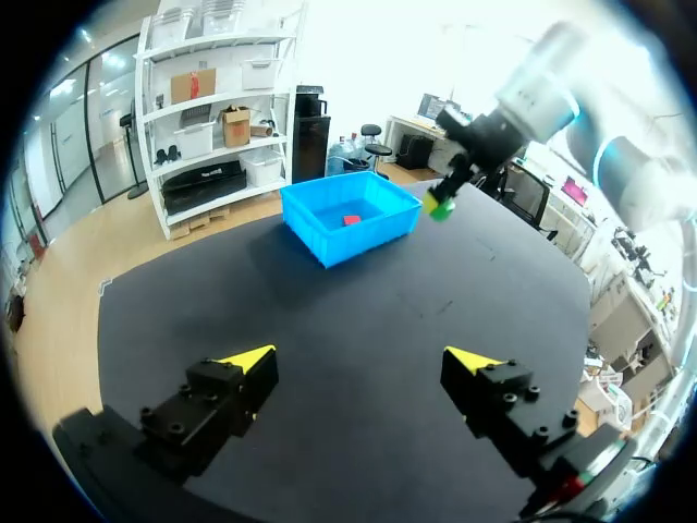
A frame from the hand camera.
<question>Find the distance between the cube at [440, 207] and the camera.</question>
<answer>11.8 inches</answer>
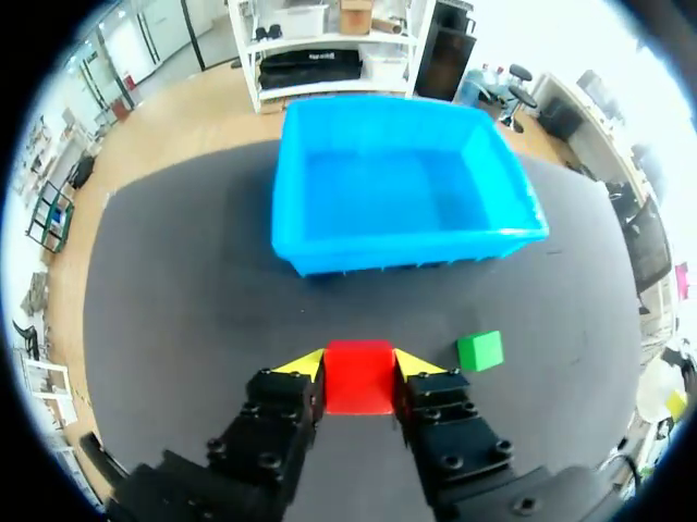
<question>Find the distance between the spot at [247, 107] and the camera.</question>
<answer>51.0 inches</answer>
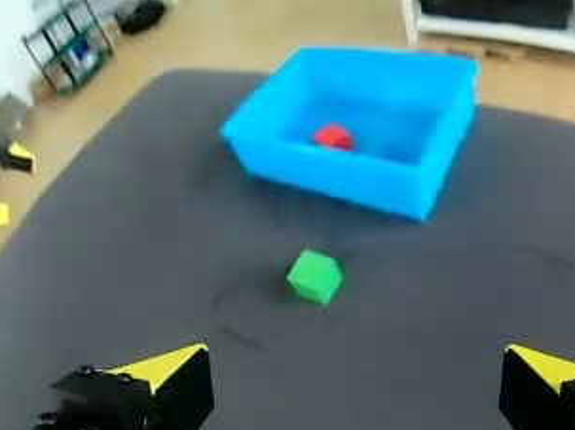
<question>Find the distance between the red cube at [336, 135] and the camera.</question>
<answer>16.0 inches</answer>
